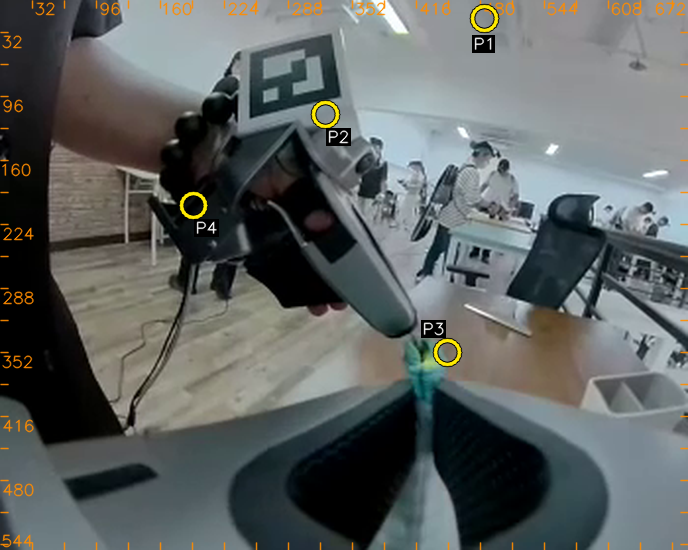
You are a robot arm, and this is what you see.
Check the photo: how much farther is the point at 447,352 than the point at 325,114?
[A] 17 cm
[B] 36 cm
[B]
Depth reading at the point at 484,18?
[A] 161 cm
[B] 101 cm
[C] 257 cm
[C]
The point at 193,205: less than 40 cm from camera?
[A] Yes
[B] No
[A]
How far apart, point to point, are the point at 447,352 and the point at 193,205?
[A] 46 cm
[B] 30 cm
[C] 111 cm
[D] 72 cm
[A]
